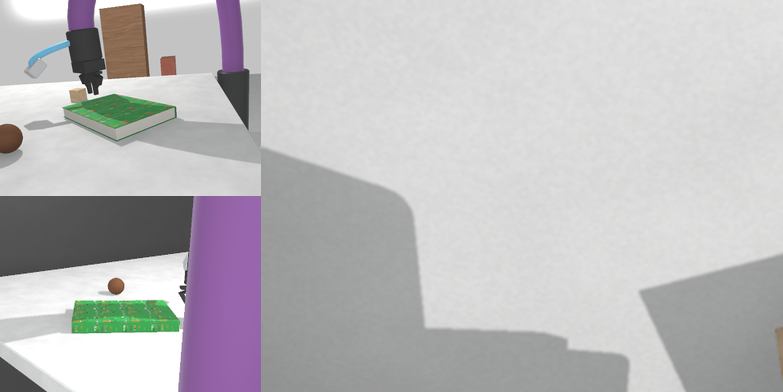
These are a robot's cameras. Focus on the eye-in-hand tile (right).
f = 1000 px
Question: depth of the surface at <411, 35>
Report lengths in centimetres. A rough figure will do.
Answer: 10 centimetres

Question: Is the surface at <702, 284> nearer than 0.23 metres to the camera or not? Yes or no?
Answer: yes

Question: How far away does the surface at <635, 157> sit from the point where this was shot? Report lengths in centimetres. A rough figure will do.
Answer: 11 centimetres

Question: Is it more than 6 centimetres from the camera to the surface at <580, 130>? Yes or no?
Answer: yes

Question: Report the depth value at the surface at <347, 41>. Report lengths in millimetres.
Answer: 105 millimetres

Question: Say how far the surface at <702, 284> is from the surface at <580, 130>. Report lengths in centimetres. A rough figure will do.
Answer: 3 centimetres

